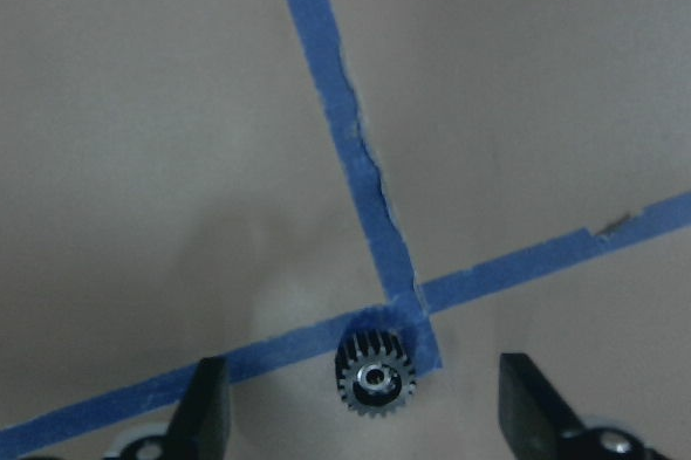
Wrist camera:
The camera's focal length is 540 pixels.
How much up or down, in end-effector terms, separates the jaws' aim from the small dark toothed bearing gear at pixel <375, 369>? Tell me briefly.
=> Looks like 0.6 centimeters up.
What's the distance to the small dark toothed bearing gear at pixel <375, 369> from the camera position? Answer in a sentence.
=> That's 15.1 centimeters.
